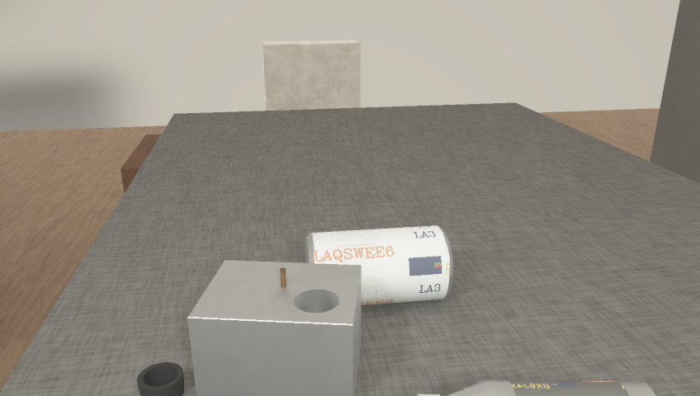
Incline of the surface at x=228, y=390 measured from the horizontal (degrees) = 90
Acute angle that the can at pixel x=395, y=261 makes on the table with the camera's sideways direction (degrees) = 8
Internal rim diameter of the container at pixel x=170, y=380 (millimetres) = 23
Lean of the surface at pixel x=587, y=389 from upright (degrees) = 89
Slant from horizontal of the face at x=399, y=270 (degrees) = 70
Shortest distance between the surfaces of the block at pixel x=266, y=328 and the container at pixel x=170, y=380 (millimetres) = 12
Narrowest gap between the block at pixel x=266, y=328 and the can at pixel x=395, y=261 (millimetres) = 23
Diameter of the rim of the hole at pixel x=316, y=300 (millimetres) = 31
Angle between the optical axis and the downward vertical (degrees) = 70
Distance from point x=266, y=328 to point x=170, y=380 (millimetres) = 99
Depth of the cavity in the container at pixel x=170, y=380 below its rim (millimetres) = 13
